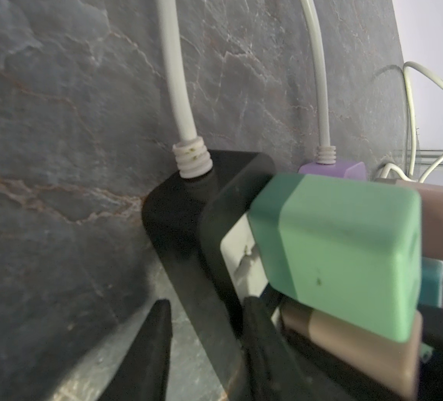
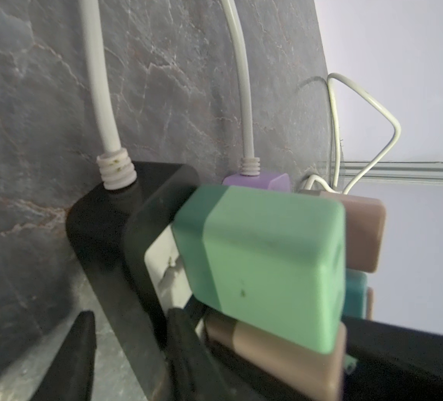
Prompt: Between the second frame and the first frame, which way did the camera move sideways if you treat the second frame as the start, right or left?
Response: left

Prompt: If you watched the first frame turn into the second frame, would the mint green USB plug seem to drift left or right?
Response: left

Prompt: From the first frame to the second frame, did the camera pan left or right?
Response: right

